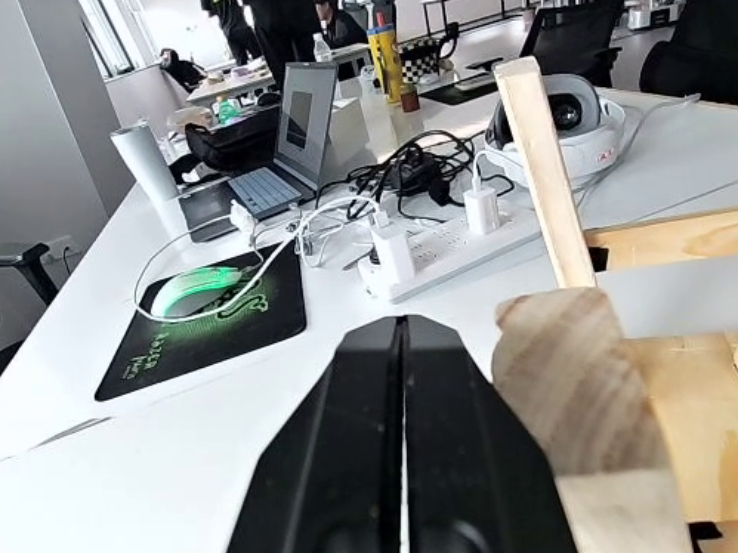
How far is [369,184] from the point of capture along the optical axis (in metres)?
0.684

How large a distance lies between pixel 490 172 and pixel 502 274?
0.792ft

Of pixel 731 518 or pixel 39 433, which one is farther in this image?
pixel 39 433

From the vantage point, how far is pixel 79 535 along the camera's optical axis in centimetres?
30.7

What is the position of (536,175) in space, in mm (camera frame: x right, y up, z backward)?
(82, 49, -217)

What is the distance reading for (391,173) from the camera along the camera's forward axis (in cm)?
65.8

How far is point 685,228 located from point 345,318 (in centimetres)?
29.9

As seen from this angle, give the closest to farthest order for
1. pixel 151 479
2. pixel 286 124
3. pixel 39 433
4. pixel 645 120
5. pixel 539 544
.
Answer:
pixel 539 544 < pixel 151 479 < pixel 39 433 < pixel 645 120 < pixel 286 124

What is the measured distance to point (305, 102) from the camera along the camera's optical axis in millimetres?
794

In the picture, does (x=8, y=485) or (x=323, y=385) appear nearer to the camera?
(x=323, y=385)

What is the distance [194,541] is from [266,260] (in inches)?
13.60

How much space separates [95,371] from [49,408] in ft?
0.160

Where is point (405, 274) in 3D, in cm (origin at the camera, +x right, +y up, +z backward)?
(3.7, 0.2, -43.9)

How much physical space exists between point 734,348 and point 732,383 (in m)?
0.033

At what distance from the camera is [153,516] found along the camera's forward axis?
304mm

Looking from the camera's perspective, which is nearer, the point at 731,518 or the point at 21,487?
the point at 731,518

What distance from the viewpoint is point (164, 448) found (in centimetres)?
35.3

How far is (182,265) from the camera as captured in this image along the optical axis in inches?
24.99

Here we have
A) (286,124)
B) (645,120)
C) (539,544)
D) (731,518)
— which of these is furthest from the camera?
(286,124)

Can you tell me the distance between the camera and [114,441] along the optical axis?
1.230ft

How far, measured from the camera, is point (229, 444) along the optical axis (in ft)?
1.119

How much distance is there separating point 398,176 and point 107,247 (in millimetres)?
495

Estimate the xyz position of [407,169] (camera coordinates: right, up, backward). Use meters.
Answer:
(0.055, 0.151, -0.639)
